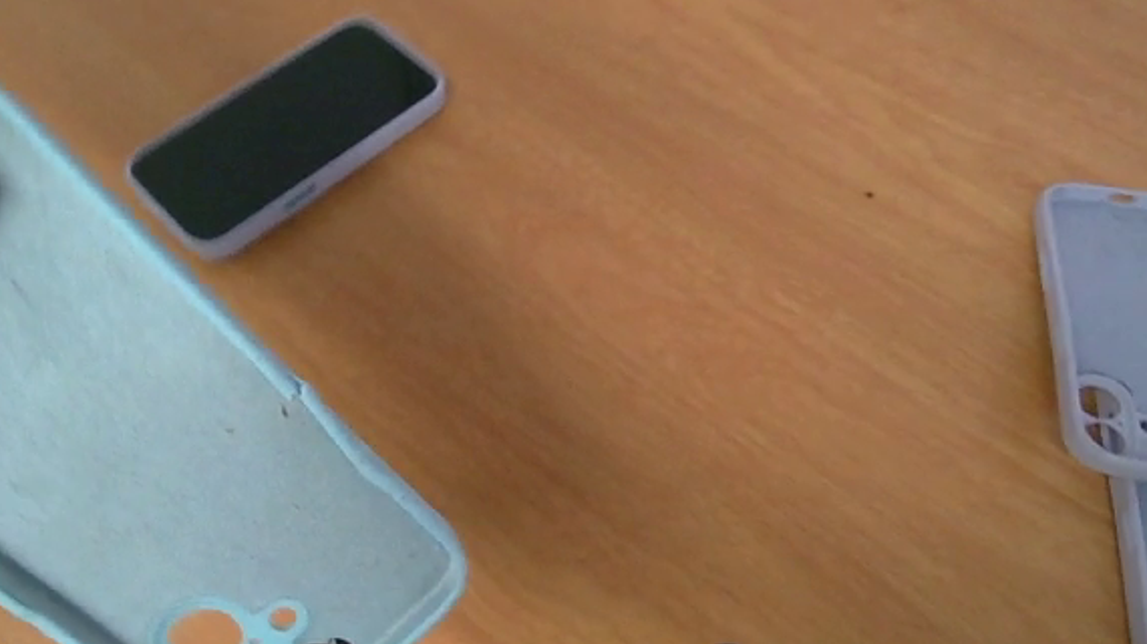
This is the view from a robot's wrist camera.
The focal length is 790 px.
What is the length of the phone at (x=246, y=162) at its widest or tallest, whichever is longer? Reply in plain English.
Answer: Best guess, 15.0 cm.
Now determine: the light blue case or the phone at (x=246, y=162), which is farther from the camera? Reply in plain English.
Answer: That's the phone.
